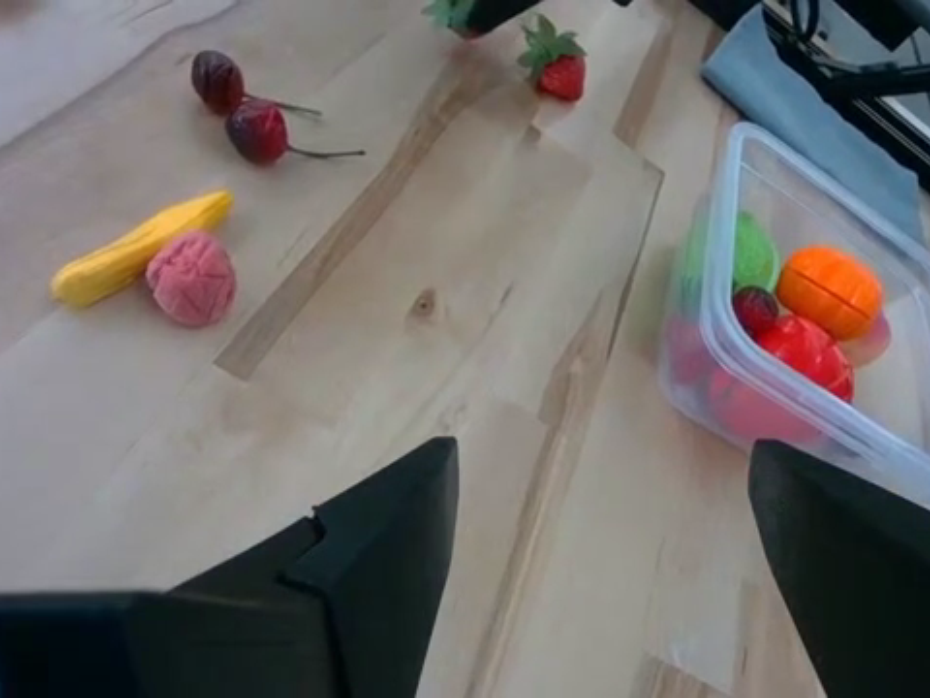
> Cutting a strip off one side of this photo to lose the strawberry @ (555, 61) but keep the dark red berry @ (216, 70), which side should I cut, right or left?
right
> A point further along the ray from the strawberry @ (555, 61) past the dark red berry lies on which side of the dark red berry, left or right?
left
